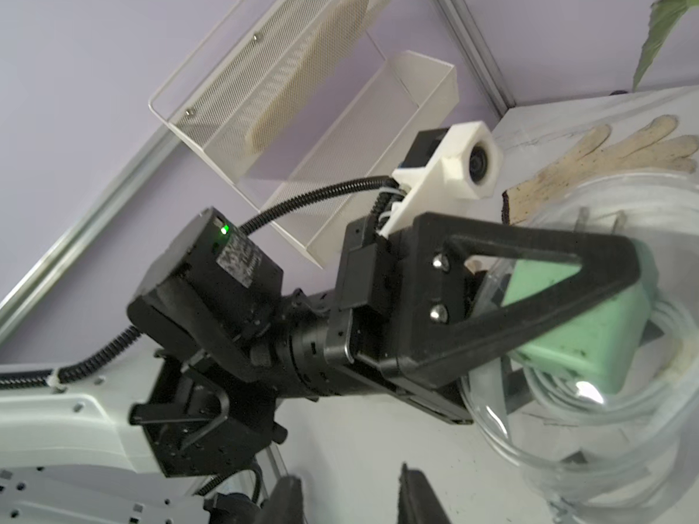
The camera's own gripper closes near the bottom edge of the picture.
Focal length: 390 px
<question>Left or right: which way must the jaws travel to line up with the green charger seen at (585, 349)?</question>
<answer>right</answer>
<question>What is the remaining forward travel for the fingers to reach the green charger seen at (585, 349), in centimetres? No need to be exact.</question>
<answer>Still 4 cm.</answer>
